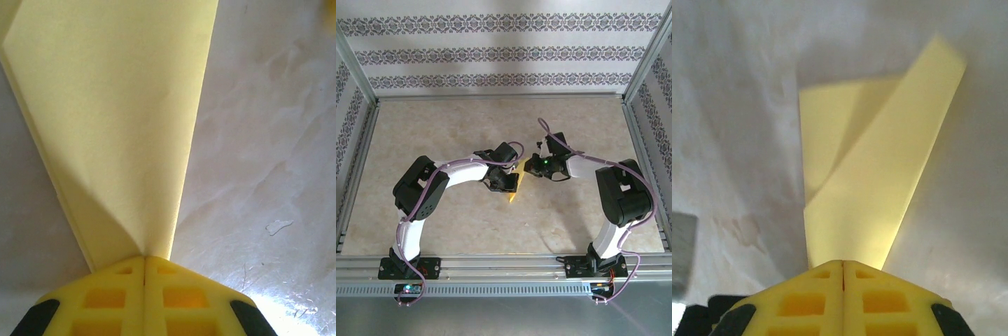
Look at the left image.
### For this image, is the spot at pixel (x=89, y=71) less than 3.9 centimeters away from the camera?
no

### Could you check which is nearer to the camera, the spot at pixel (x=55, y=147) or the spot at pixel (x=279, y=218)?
the spot at pixel (x=55, y=147)

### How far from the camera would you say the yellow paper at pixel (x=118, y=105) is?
about 7.2 centimeters

